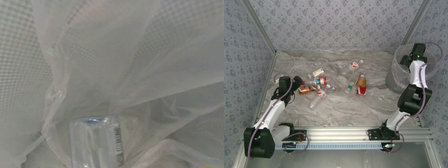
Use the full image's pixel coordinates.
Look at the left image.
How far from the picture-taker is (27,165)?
0.247m

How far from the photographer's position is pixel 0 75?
11.9 centimetres

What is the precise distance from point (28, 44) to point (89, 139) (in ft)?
0.284

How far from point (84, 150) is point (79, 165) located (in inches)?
0.50

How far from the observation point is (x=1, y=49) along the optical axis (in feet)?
0.343

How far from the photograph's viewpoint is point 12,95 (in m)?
0.140

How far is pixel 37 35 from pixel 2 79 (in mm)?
35

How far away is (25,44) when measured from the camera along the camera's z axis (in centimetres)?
11.1

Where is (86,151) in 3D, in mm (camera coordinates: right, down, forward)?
(-19, 53, 166)

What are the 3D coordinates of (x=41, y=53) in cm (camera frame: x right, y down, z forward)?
(-4.0, -1.7, 12.5)

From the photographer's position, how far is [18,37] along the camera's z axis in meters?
0.104

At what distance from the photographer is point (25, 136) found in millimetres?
196

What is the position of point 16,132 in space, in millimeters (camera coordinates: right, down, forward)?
(-79, 39, 176)

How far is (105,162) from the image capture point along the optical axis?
0.165 meters

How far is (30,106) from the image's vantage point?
0.164 meters
